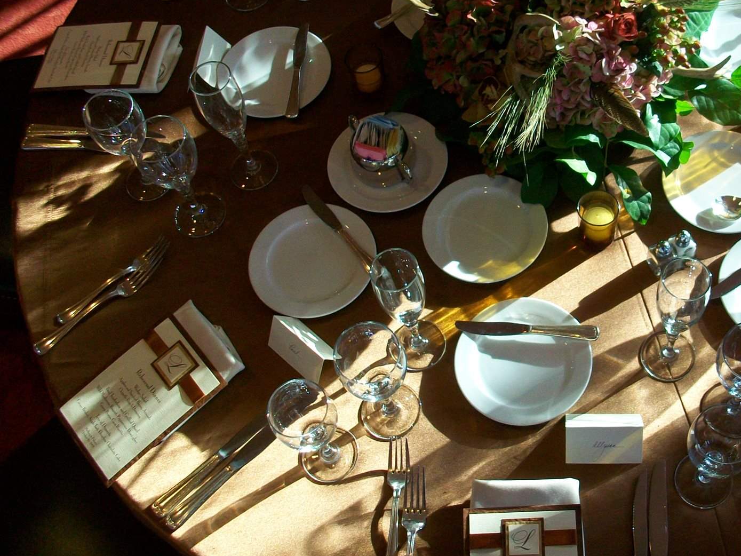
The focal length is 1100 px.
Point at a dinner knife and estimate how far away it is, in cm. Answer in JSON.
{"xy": [528, 328], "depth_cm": 129.0}
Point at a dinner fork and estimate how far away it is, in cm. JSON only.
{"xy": [100, 300], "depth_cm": 135.1}
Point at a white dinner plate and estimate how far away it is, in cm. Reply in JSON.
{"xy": [523, 366], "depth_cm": 128.8}
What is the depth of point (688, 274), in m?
1.302
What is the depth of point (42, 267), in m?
1.380
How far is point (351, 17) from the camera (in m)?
1.617
